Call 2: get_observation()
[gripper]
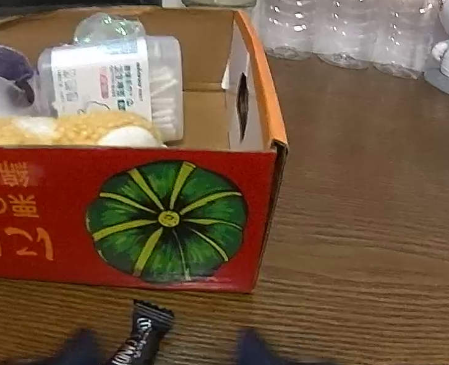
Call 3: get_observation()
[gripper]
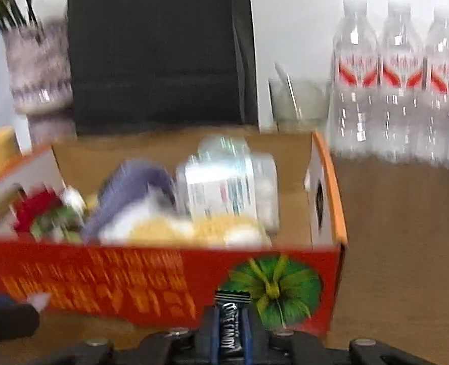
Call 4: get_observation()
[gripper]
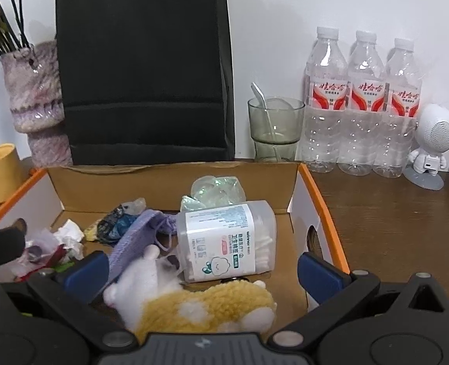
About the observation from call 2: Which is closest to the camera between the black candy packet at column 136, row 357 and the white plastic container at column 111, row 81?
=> The black candy packet.
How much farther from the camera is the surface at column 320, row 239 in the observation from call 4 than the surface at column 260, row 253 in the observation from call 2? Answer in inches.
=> 2.2 inches.
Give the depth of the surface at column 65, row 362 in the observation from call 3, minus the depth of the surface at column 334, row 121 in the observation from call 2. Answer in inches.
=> -11.0 inches.
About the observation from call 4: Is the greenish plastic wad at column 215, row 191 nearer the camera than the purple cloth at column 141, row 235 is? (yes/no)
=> No.
